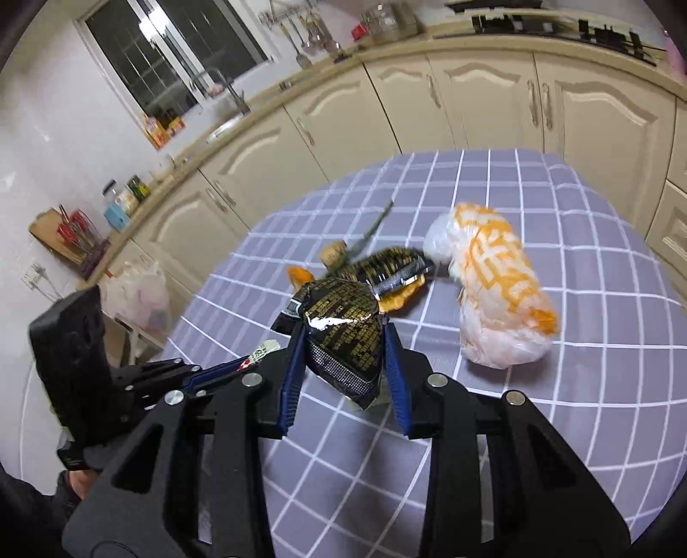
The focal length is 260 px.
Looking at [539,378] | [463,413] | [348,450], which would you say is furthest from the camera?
[348,450]

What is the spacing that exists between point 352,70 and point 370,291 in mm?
1221

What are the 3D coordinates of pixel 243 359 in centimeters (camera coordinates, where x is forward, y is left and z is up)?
(17.7, 7.5, -7.0)

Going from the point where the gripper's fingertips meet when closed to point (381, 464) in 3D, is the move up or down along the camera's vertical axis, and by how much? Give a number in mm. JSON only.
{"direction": "down", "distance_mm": 84}

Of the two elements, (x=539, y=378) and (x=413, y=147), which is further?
(x=413, y=147)

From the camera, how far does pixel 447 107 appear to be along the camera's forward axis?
2.619 ft

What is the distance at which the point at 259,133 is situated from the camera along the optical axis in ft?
3.107

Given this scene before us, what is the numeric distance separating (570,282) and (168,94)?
188.7 centimetres

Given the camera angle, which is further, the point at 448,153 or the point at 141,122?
the point at 141,122

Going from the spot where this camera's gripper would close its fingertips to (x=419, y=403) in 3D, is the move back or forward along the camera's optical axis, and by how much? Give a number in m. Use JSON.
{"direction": "back", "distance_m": 0.058}

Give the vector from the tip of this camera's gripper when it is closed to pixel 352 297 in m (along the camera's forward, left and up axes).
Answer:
(0.001, -0.002, 0.020)

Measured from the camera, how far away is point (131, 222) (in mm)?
848

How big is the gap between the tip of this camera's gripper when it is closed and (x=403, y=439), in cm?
7.6

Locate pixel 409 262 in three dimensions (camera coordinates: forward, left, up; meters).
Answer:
(0.191, -0.047, 0.002)

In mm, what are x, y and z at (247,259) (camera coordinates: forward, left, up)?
(333, 129, 8)

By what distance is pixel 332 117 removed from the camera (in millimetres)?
1049

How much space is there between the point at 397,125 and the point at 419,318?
1208 millimetres

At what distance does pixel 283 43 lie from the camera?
118.3 cm

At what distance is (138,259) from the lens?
2.934 ft

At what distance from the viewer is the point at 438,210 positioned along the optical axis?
0.235 metres

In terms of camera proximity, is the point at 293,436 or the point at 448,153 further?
the point at 448,153

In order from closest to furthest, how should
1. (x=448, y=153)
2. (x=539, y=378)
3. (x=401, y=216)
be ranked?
(x=539, y=378) < (x=401, y=216) < (x=448, y=153)

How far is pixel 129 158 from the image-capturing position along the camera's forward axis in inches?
41.31

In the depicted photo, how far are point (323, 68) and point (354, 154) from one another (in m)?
0.510

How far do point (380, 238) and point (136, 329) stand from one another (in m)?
0.947

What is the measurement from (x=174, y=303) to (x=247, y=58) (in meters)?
1.498

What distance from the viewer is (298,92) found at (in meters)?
0.931
